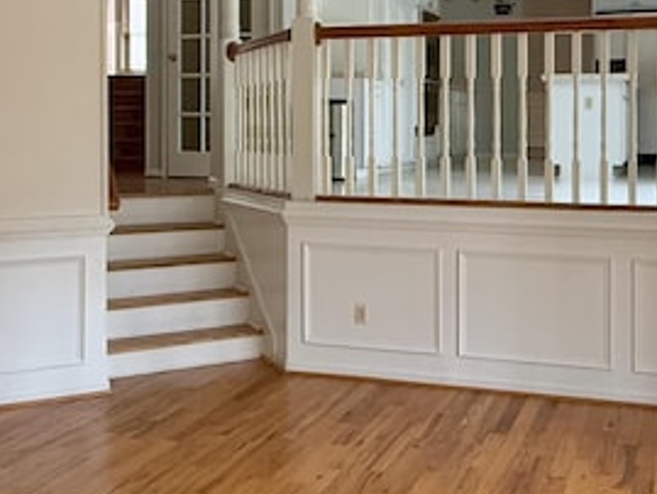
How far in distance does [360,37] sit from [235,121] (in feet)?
4.65

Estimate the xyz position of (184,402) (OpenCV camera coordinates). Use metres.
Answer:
(-0.69, 0.73, 4.50)

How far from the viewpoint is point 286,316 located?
492 cm

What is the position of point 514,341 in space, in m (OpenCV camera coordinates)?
(0.93, 0.46, 4.42)

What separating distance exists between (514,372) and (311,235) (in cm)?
127

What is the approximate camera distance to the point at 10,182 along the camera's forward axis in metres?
4.48

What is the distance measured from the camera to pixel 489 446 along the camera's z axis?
12.5 feet

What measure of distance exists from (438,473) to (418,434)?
0.43 metres

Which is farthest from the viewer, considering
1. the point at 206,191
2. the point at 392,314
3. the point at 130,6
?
the point at 130,6

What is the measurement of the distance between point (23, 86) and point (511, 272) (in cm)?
259

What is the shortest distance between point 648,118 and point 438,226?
17.7ft

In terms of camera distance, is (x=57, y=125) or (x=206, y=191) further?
(x=206, y=191)

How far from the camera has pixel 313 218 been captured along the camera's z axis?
187 inches

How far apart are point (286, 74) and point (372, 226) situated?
100 cm

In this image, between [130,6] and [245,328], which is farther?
[130,6]

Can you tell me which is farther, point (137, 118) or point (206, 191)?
point (137, 118)

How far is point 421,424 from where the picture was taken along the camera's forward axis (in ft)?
13.5

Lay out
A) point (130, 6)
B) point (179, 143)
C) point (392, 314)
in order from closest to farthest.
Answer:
point (392, 314) < point (179, 143) < point (130, 6)

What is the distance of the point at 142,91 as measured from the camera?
8867 millimetres

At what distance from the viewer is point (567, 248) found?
422 cm

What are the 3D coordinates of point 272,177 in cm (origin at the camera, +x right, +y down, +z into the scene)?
(-32, -41, 515)

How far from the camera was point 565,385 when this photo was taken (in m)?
4.36

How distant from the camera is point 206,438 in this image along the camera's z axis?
3995 millimetres
